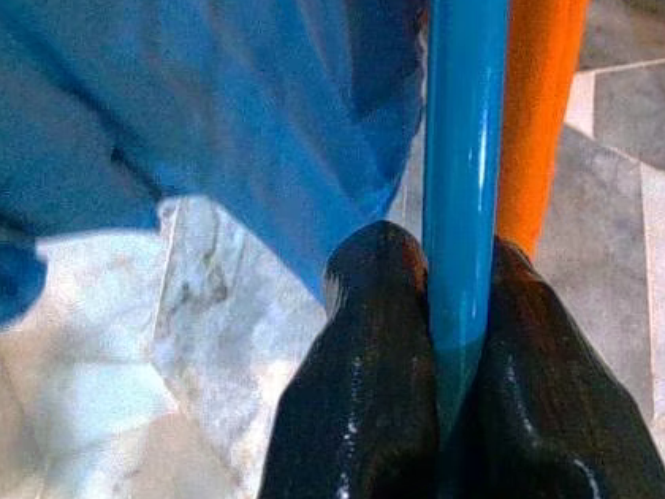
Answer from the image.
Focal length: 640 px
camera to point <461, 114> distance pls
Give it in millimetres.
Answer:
67 mm
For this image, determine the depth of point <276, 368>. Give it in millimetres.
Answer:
820 mm
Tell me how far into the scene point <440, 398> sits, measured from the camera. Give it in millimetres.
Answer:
69 mm
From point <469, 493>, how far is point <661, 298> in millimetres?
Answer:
824 mm
